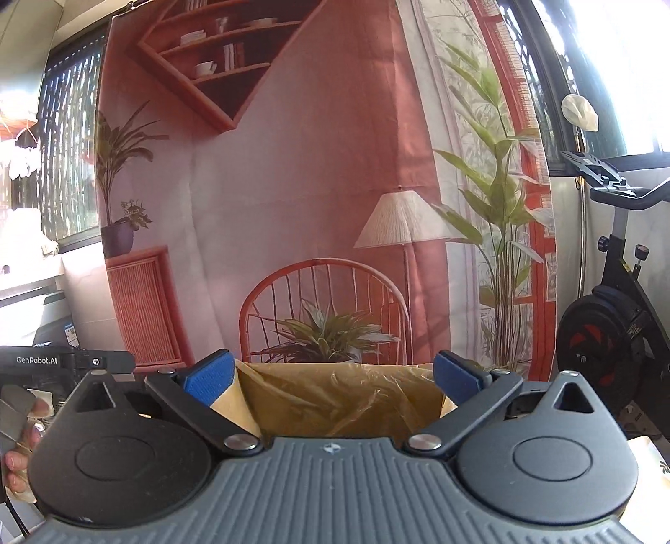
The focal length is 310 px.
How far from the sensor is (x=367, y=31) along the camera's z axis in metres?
0.611

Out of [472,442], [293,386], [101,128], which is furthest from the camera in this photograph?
[101,128]

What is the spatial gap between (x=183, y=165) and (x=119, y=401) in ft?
2.283

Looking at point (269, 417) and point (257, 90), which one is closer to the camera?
point (269, 417)

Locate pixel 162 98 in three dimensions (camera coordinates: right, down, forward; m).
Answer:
(-0.422, -0.437, 0.595)

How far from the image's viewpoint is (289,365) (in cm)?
37.0

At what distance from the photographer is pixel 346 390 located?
1.087ft

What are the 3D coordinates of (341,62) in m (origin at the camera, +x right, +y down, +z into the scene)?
(0.020, -0.510, 0.622)

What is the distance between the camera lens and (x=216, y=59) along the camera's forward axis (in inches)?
23.32

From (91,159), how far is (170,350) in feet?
3.937

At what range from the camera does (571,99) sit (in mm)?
933

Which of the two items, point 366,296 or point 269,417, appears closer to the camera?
point 269,417

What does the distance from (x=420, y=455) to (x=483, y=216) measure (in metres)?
0.775

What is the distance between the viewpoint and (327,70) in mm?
623

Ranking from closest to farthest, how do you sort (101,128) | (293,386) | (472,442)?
1. (472,442)
2. (293,386)
3. (101,128)

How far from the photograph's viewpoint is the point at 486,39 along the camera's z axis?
2.115 ft

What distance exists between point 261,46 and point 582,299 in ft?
4.255

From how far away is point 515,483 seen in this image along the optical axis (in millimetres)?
40

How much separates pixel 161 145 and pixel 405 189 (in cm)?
58.6

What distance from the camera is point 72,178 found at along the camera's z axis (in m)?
1.133

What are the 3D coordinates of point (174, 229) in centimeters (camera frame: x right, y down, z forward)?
(-36.1, -10.6, 64.1)

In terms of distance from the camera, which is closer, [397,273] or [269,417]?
[269,417]

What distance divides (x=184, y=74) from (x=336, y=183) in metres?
0.485
